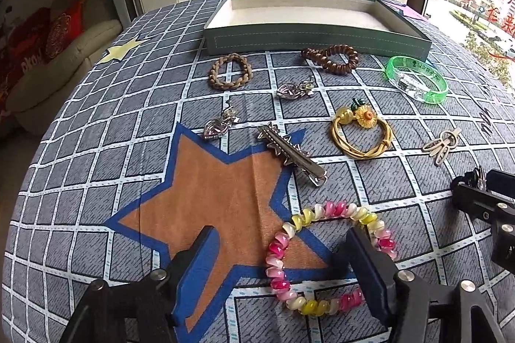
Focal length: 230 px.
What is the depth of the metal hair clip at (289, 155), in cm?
15.7
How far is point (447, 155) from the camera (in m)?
0.153
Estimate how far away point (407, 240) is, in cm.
11.9
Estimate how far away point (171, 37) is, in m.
0.291
